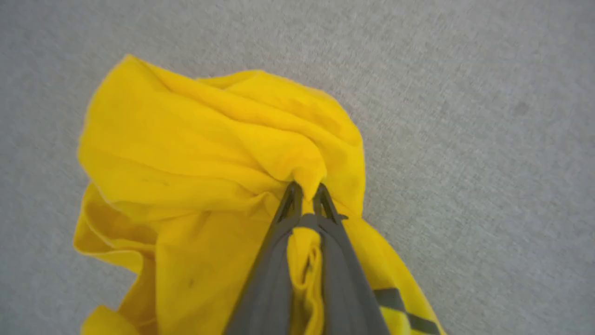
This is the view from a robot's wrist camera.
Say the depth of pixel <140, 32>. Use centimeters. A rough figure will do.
13 centimeters
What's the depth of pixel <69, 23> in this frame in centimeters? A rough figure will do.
13 centimeters
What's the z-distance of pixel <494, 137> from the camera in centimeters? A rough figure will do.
12 centimeters
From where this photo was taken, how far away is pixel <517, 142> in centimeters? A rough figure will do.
12 centimeters
